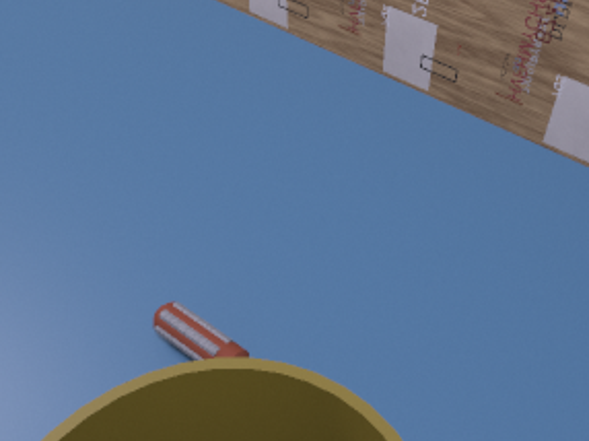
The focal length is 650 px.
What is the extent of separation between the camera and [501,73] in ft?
2.009

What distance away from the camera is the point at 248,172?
375mm

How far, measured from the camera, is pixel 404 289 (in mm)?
310

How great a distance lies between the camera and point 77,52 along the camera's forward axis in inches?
18.35

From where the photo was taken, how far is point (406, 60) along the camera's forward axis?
68.3 centimetres
